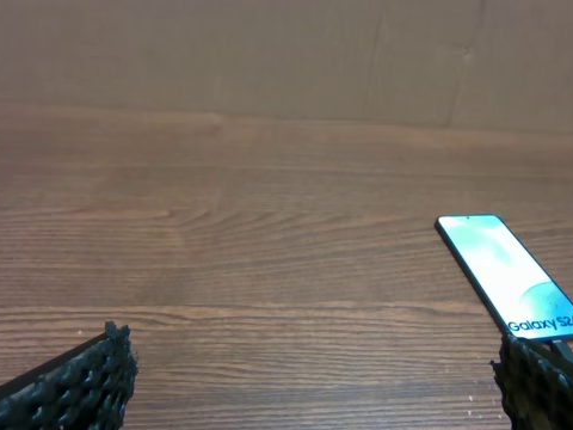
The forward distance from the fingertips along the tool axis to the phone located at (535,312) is 18.0 cm.
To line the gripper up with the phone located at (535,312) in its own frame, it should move 17.8 cm right and 13.9 cm down.
